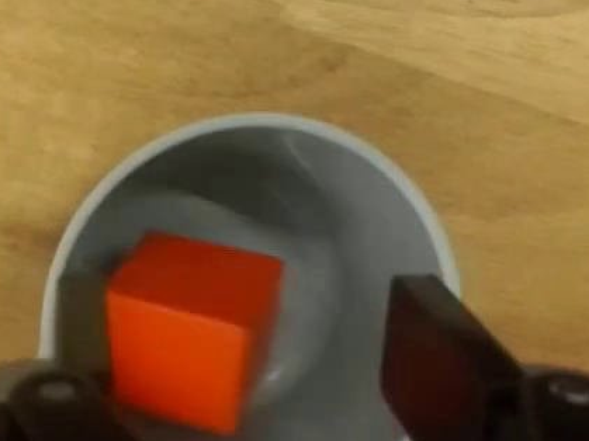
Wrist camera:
Does the red block located at x=193, y=332 lie beyond 32cm of the camera? Write 1 for yes and 0 for no. 0
Does the point at x=453, y=240 lie beyond 70cm of the camera? Write 1 for yes and 0 for no. 0
Does the point at x=58, y=143 lie beyond 40cm of the camera? Write 1 for yes and 0 for no. 0
